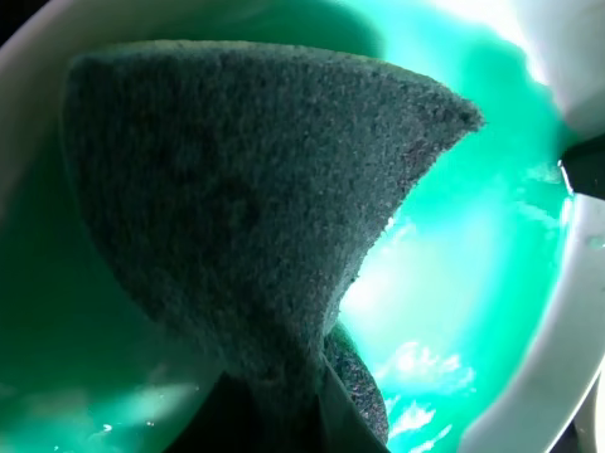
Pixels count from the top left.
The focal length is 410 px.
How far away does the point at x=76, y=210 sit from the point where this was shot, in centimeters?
Around 8 centimeters.
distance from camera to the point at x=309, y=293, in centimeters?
Around 8 centimeters.
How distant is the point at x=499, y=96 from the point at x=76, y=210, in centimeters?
Around 11 centimeters.
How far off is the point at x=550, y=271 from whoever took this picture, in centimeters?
Around 15 centimeters.
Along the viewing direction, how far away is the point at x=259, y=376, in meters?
Around 0.08 meters.
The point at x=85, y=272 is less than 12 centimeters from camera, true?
Yes.
